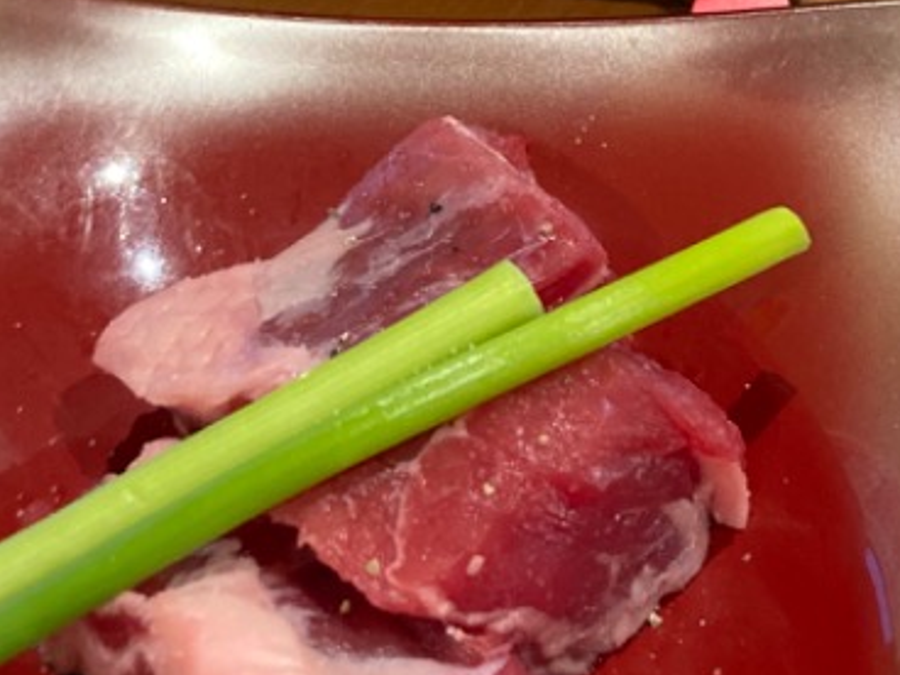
how long is the marbled fatty meat piece at pixel <350, 275> actually, not in the image
Round it.
0.05m
How far is the marbled fatty meat piece at pixel <350, 275> from me, looking through this camera? Round it.
0.33m
Looking at this photo, what's the depth of the dark red meat chunk at pixel <539, 512>? Round it.
0.31m
